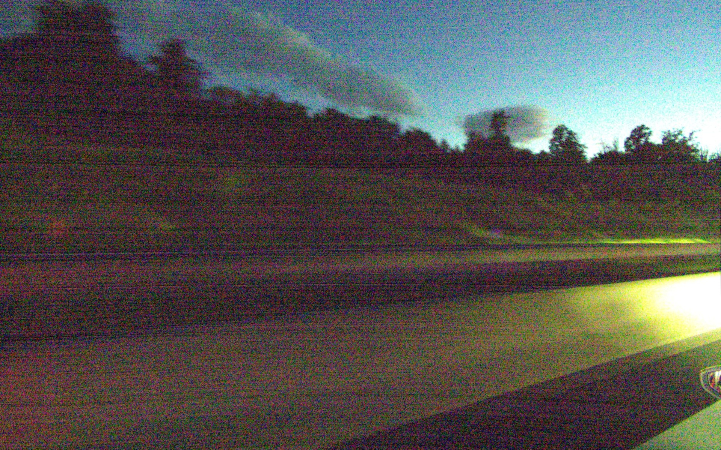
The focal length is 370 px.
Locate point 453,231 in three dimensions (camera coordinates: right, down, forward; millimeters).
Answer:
(7854, 297, 32192)

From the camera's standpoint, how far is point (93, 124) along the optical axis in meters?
44.4

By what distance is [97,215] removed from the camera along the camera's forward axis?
2065 cm

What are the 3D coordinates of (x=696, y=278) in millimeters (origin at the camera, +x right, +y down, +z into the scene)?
(5485, 803, 6096)

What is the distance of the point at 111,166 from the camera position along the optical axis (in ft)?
82.5

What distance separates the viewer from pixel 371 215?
3039cm

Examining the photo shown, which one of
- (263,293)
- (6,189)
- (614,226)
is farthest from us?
(614,226)

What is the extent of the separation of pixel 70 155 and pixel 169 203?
797 centimetres

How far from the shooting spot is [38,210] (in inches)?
769

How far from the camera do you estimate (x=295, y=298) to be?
405cm

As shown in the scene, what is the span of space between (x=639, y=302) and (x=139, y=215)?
78.6 feet

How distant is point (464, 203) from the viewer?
39770 millimetres

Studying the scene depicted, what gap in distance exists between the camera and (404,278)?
16.7 ft

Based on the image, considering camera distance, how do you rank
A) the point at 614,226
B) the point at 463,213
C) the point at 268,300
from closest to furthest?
the point at 268,300 < the point at 463,213 < the point at 614,226

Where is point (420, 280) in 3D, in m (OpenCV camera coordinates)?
(0.80, 0.70, 5.10)

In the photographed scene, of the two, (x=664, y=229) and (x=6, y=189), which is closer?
(x=6, y=189)

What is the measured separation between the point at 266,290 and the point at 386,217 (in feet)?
90.1

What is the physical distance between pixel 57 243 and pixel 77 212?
11.0 feet

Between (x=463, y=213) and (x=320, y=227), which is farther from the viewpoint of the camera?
(x=463, y=213)

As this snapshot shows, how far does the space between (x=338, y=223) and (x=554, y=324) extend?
24400 millimetres

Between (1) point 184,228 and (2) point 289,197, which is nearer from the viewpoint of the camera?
(1) point 184,228

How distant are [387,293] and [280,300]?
4.15ft

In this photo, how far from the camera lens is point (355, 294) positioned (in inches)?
166
